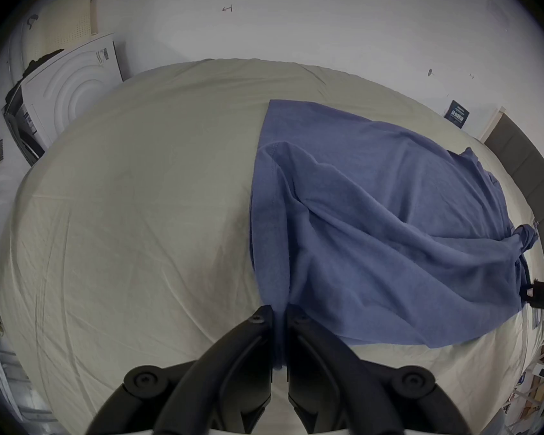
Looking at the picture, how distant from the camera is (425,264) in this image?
0.15 metres

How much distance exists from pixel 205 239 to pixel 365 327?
0.490ft

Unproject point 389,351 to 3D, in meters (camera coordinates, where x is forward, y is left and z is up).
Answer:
(0.113, -0.108, -0.122)

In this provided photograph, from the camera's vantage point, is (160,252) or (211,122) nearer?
(160,252)

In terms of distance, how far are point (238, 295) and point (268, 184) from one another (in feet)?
0.32

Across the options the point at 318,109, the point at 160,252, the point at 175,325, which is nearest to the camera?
the point at 175,325

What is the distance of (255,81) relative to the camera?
13.46 inches

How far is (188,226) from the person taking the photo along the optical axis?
142mm

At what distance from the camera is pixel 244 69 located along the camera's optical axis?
1.372 feet

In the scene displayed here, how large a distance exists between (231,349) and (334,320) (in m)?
0.09

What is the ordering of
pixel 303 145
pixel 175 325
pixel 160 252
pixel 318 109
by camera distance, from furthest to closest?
pixel 318 109 → pixel 303 145 → pixel 160 252 → pixel 175 325

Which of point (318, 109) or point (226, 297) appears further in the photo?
point (318, 109)

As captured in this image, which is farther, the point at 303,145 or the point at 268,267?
the point at 303,145

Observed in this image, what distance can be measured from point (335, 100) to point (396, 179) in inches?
8.39

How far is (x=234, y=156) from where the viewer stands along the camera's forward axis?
18.8 cm

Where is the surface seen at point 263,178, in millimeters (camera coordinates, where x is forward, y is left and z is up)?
(169, 8, 37)

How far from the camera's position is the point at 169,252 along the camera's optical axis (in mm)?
129

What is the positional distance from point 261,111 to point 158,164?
0.17 m

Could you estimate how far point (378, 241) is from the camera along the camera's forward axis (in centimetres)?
15.0

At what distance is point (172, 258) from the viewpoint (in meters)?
0.13

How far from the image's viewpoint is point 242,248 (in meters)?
0.14

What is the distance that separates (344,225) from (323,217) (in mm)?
21

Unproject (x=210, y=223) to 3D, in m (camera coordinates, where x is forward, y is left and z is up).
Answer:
(0.144, 0.050, -0.005)
